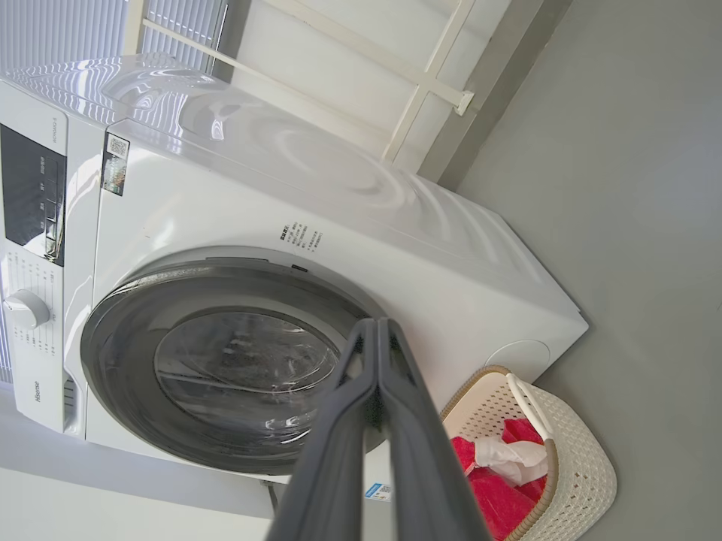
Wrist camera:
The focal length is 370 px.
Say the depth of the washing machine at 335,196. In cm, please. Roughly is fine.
48 cm
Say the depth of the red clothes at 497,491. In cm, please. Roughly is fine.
44 cm
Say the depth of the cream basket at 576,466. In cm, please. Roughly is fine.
38 cm
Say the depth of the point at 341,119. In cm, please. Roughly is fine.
117 cm
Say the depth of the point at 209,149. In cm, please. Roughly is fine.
43 cm
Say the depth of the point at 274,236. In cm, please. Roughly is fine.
44 cm
